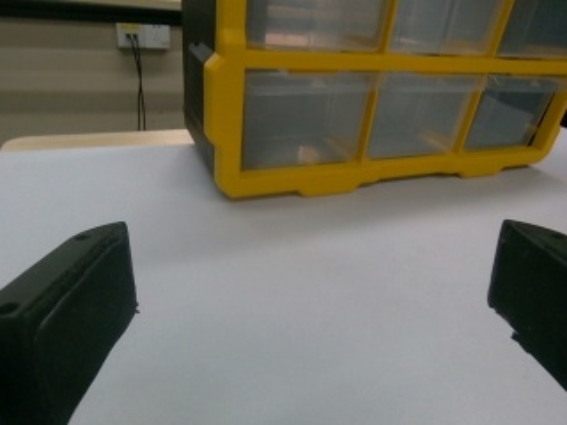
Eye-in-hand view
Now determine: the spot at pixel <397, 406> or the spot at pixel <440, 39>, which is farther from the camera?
spot at pixel <440, 39>
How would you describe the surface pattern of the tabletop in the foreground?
The tabletop appears plain and pale, with no distinct pattern.
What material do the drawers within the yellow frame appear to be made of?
The drawers appear to be made of translucent plastic.
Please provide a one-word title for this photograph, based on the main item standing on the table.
Organizer
